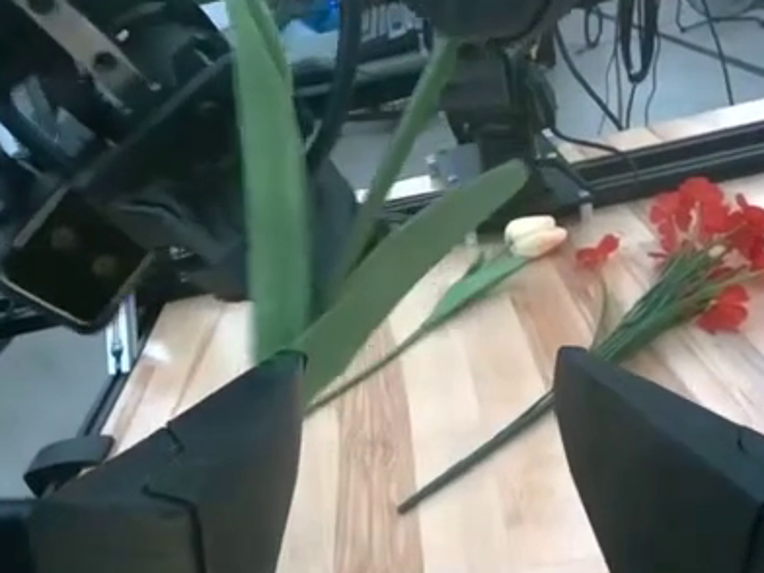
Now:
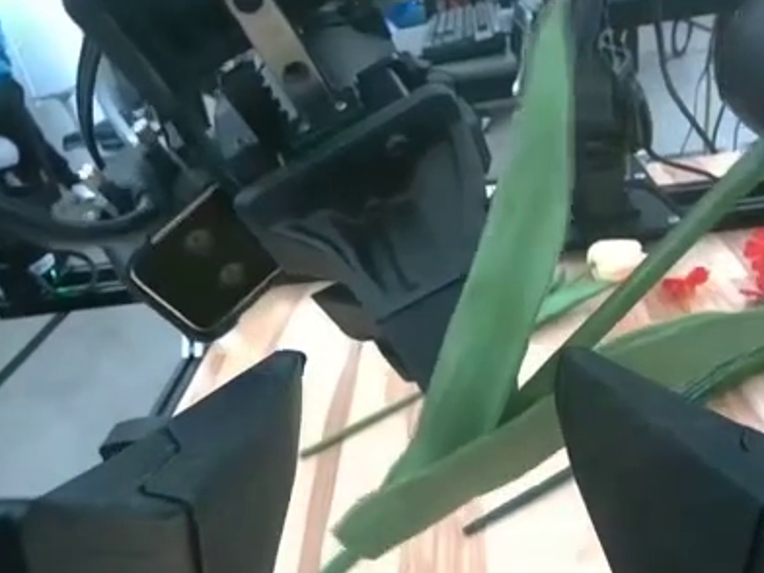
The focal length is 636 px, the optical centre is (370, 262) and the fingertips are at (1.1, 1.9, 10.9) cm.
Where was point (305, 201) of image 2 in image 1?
[138, 176]
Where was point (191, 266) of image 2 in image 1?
[61, 263]
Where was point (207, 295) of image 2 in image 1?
[83, 289]
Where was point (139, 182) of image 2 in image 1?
out of view
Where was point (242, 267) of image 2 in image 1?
[115, 260]
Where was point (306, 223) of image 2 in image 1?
[144, 196]
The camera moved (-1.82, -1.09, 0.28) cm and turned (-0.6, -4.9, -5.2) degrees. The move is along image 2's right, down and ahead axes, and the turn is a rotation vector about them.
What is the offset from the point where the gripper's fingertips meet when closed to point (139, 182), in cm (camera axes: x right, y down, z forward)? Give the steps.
Same point in image 1: out of view, so can't triangulate
Depth by eye ≈ 18.3 cm
Right of the camera = (x − centre x) × depth / focal length = (139 − 370) × 18.3 / 636 = -6.6 cm
Down from the camera = (y − centre y) × depth / focal length = (182 − 262) × 18.3 / 636 = -2.3 cm
Offset = (right, down, depth) − fingertips = (-6.6, -2.3, 18.3) − (1.1, 1.9, 10.9) = (-7.7, -4.2, 7.4) cm
If I closed now, would that point be between the fingertips? no
